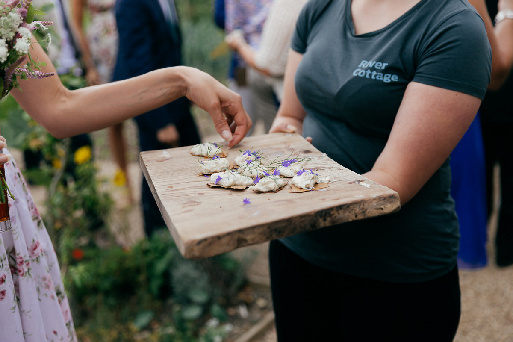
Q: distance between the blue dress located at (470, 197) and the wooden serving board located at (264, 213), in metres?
about 1.311 metres

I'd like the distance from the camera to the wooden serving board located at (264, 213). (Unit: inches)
about 42.6 inches

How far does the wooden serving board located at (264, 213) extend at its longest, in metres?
about 0.466 metres

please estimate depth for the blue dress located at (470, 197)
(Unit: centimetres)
about 213.9 centimetres

